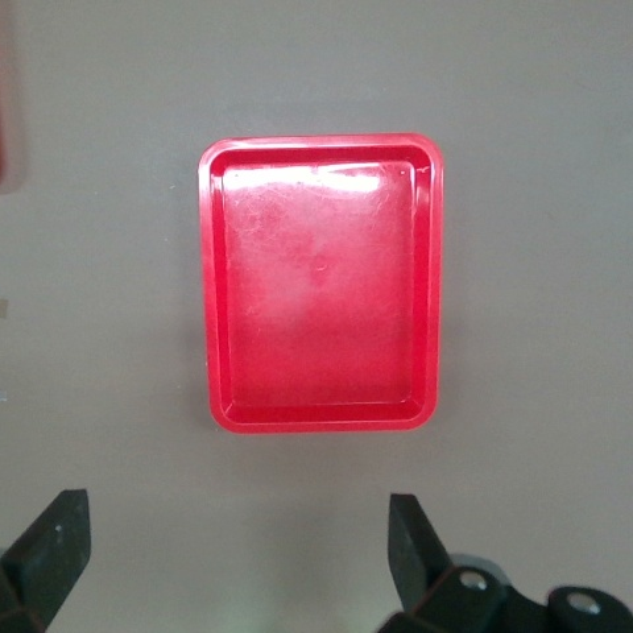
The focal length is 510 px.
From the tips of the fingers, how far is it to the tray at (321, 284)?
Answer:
Around 17.5 inches.
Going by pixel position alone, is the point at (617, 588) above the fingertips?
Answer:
No.
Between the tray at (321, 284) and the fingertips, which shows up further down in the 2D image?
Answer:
The fingertips.
